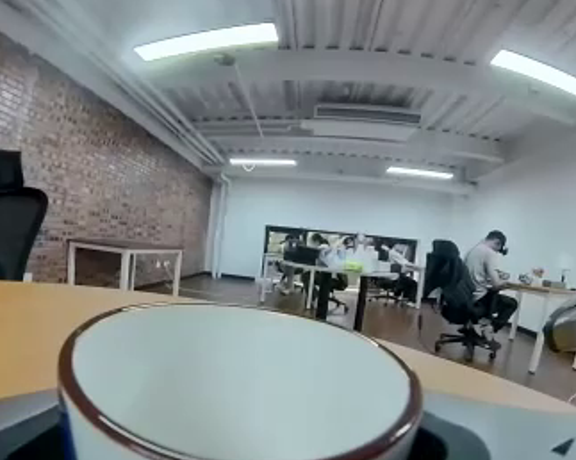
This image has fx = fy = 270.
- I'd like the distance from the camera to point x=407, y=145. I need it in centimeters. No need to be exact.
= 422
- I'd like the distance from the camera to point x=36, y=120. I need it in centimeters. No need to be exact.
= 169
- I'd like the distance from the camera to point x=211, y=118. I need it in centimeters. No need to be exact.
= 434
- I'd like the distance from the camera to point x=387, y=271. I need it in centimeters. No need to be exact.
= 218
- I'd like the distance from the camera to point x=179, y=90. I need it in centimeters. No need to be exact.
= 341
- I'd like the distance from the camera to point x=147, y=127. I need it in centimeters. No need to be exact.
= 340
